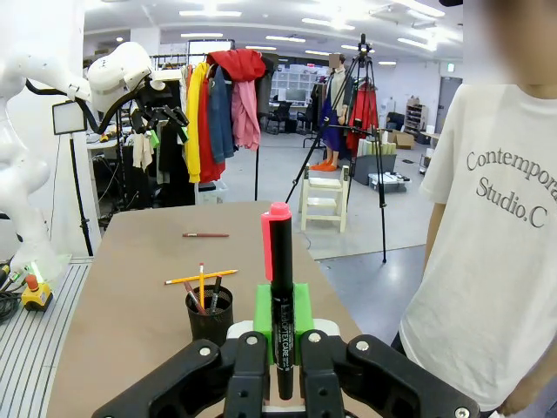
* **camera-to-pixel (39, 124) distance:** 1.4 m
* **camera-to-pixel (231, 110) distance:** 2.1 m
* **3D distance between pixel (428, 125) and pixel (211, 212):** 6.0 m
